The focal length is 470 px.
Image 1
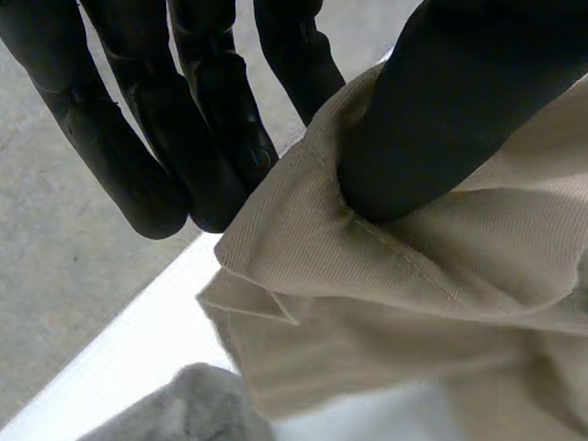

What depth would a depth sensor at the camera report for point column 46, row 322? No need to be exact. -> Approx. 61 cm
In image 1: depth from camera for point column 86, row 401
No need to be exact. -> Approx. 54 cm
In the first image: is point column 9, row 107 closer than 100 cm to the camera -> Yes
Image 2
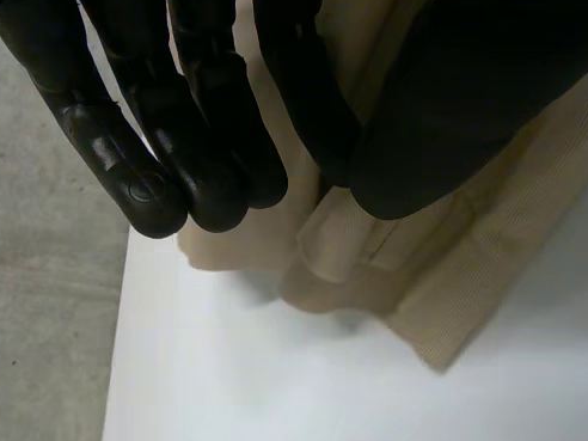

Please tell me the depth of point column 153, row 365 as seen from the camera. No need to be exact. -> Approx. 35 cm
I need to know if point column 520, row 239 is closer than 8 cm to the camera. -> No
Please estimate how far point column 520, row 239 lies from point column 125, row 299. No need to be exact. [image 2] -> Approx. 41 cm
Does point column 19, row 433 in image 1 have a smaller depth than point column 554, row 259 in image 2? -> No
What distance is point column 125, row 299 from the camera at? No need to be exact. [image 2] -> Approx. 46 cm
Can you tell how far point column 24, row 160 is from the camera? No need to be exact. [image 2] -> Approx. 48 cm
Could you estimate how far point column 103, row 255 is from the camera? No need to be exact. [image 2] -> Approx. 49 cm
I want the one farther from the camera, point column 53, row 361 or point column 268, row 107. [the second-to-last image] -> Point column 268, row 107
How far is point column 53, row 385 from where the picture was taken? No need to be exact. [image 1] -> Approx. 60 cm
